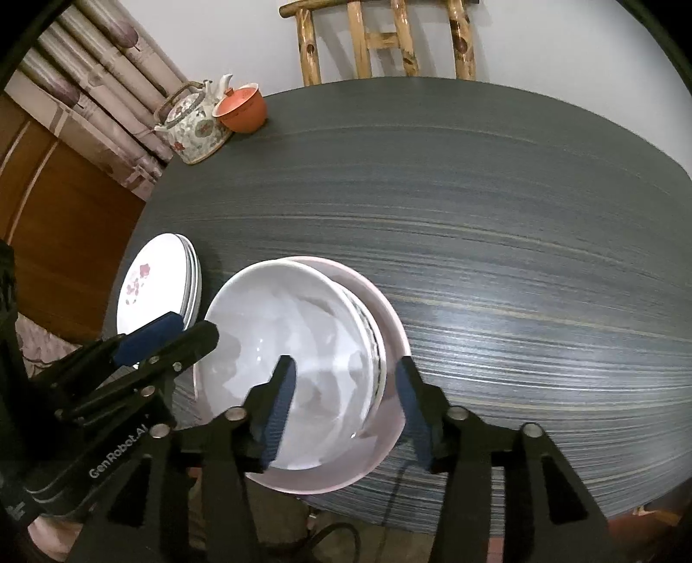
Q1. I need to know: is the wide pink bowl near column 392, row 334 over 20 centimetres from the camera? Answer in JSON.
A1. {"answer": false}

Q2. Next, the distance between the spot at column 239, row 337 and the orange lidded cup near column 242, row 108. In cm, please. Answer in JSON.
A2. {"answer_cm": 34.6}

Q3. Estimate the distance from the camera to the floral teapot near column 195, row 126. In cm, please. Answer in JSON.
A3. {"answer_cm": 32.3}

Q4. Quick one: depth of the spot at column 553, row 239? In cm, please. Answer in JSON.
A4. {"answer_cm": 19.7}

Q5. Which of these two is further from the camera: the orange lidded cup near column 242, row 108, the spot at column 239, row 337? Answer in JSON.
A5. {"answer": "orange lidded cup near column 242, row 108"}

Q6. Taking depth into account, what's the distance between the spot at column 446, row 306 and the floral teapot near column 195, row 126? In cm, please. Answer in JSON.
A6. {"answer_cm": 45.2}

Q7. What distance is the spot at column 446, row 306 from the camera at? In cm, please. Answer in JSON.
A7. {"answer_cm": 21.1}

Q8. What's nearer the camera in this picture, the spot at column 270, row 169 or the spot at column 430, row 314? Answer in JSON.
A8. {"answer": "spot at column 430, row 314"}

